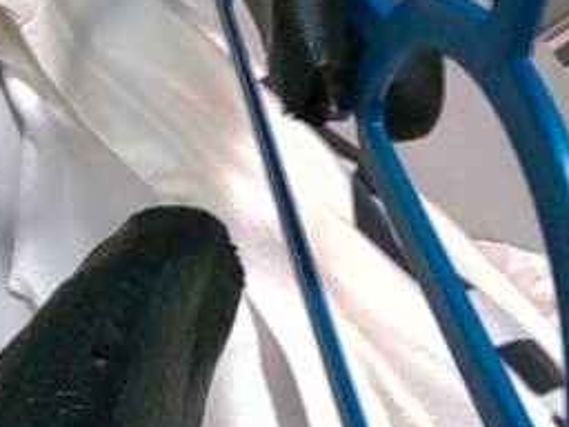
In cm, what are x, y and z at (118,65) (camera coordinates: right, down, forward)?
(-6.2, -5.6, 34.4)

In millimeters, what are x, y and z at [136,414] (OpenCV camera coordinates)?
(-12, 16, 74)

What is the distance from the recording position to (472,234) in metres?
0.47

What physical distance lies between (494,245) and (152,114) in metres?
0.22

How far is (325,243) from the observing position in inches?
12.83

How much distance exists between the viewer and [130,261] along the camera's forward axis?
0.285ft

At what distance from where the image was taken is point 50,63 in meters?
0.32

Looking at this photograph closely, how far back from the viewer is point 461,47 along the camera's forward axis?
4.00 inches

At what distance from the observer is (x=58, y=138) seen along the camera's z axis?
0.31m

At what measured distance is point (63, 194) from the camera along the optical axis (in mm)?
301

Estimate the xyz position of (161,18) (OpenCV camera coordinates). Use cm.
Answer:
(-5.0, -8.0, 37.3)

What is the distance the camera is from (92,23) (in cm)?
34.2

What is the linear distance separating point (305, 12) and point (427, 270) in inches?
1.82

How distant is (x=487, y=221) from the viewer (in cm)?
48.8
